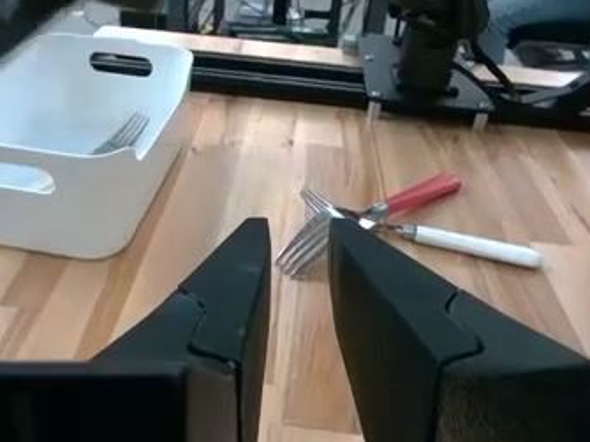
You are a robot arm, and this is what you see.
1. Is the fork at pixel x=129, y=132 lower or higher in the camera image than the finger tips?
Higher
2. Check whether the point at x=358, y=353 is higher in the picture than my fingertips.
No
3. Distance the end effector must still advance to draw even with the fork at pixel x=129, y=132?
37.1 cm
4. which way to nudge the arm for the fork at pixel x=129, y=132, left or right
Left
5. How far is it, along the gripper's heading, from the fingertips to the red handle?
32.2 cm
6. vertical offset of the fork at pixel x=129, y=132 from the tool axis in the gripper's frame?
10.3 cm down
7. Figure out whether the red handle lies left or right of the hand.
Right
